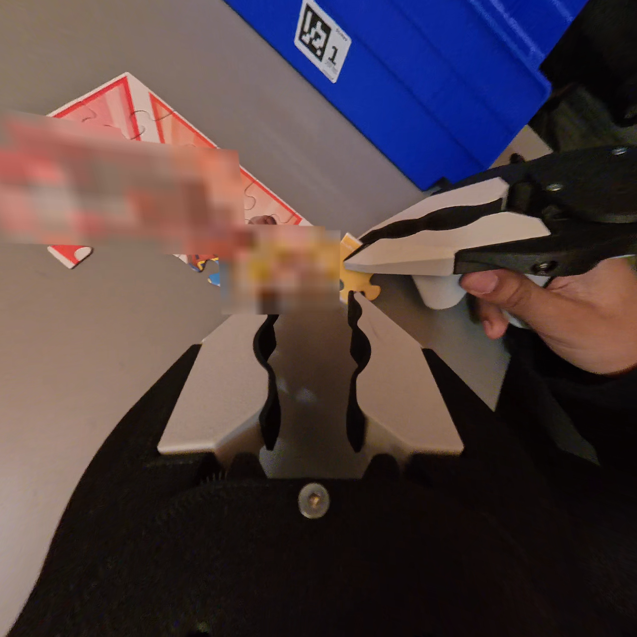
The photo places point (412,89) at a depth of 0.18m.
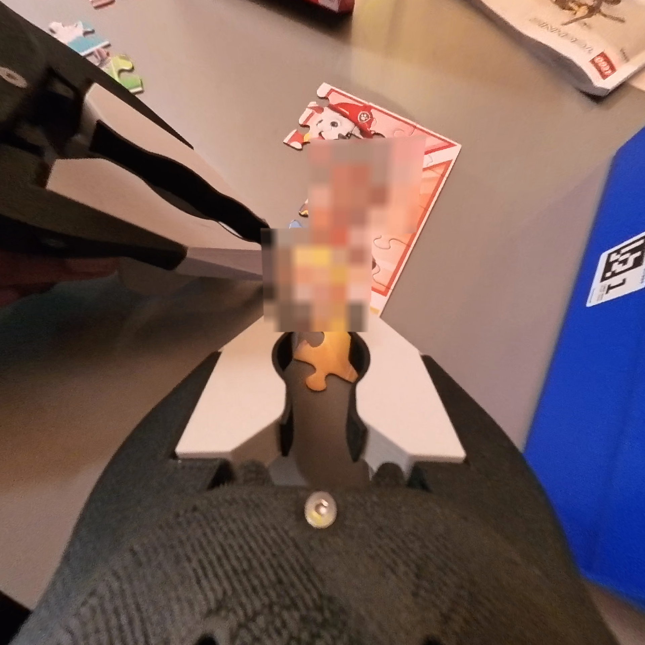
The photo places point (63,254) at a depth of 0.08m.
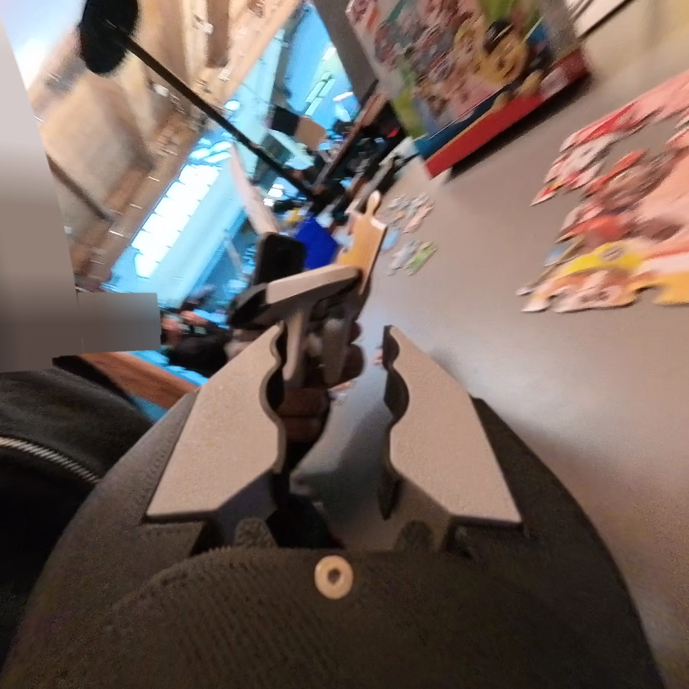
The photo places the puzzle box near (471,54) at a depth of 0.32m.
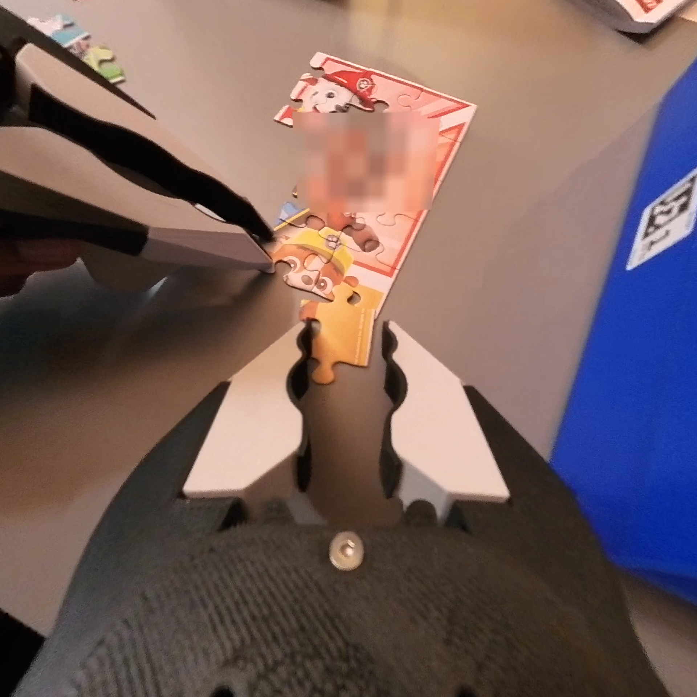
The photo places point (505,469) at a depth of 0.07m.
